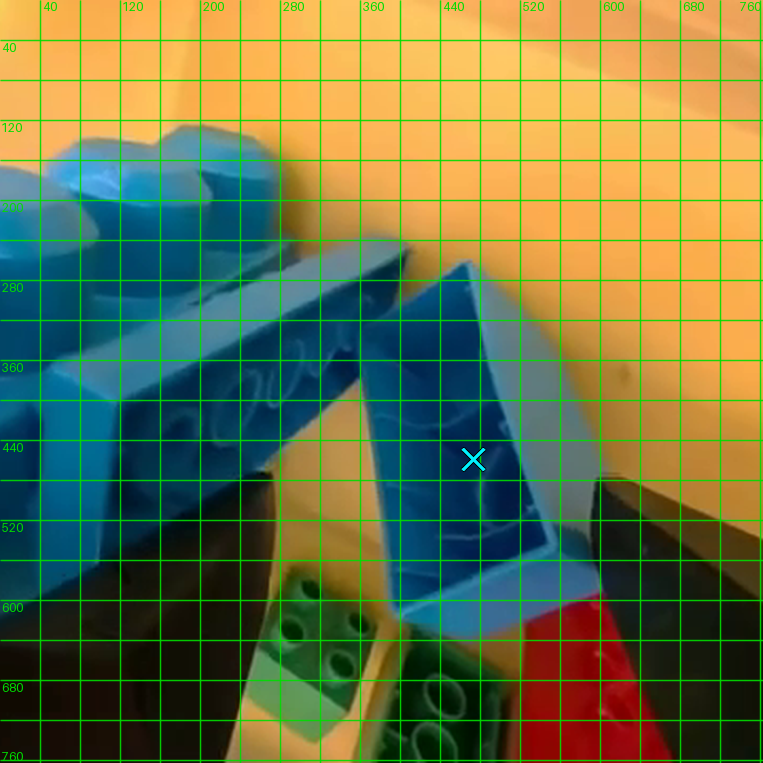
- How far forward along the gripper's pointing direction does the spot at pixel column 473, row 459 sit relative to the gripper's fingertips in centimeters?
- 2.8 cm
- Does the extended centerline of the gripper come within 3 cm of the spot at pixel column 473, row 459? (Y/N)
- Y
